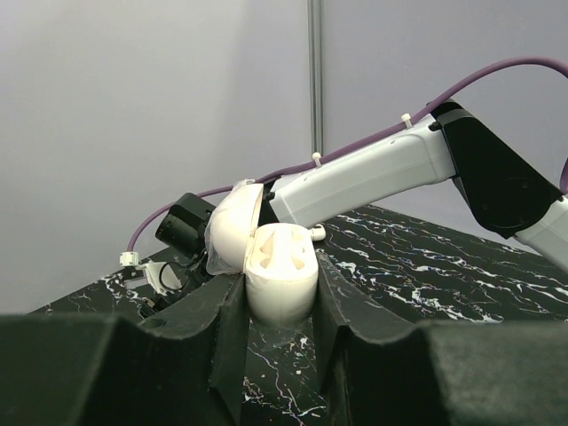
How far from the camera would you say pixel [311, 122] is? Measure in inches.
Its depth is about 40.1 in.

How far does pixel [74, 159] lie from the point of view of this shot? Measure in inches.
Its depth is about 23.5 in.

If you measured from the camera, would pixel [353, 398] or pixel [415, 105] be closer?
The nearer one is pixel [353, 398].

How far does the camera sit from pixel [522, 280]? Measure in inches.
Maybe 24.0 in.

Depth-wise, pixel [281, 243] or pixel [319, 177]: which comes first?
Pixel [281, 243], by the look of it.

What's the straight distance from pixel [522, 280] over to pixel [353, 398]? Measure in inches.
The distance is about 27.1 in.

